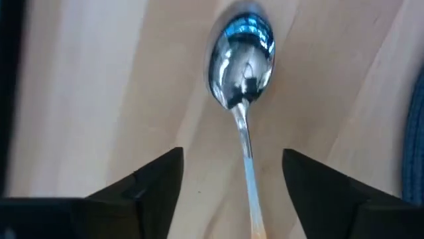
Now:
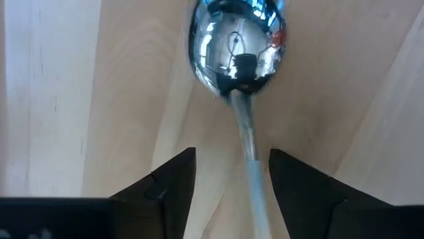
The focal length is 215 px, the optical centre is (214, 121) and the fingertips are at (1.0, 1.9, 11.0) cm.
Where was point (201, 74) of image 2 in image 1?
[218, 90]
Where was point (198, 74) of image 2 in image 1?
[215, 90]
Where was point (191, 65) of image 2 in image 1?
[209, 83]
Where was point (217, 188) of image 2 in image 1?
[220, 186]
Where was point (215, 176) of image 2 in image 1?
[220, 176]
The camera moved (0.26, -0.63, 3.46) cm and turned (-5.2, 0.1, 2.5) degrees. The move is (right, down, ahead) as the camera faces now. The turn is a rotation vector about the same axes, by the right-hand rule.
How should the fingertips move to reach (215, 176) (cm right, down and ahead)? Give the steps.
In image 1: (220, 176)
Lens distortion: small
Without the rotation = (220, 176) rotated by (5.2, -0.1, -2.5) degrees = (221, 155)
Shift in y = 155 - 176 = -21 px
Pixels from centre = 155 - 121 = 34 px
Depth = (focal length · move down - pixels from centre · move ahead) / shift = (215 · (-0.63) - 34 · 3.46) / (-21) = (-135.45 - 117.64) / (-21) = -253.09 / (-21) = 12.1 cm
Right of the camera = (x - centre x) · depth / focal length = (215 - 214) · 12.1 / 215 = 0.1 cm
Down from the camera = (y - centre y) · depth / focal length = (176 - 121) · 12.1 / 215 = 3.1 cm
From the fingertips = (right, down, depth) - fingertips = (0.1, 3.1, 12.1) - (1.0, 1.9, 11.0) = (-0.9, 1.2, 1.1) cm
Between the fingers? maybe
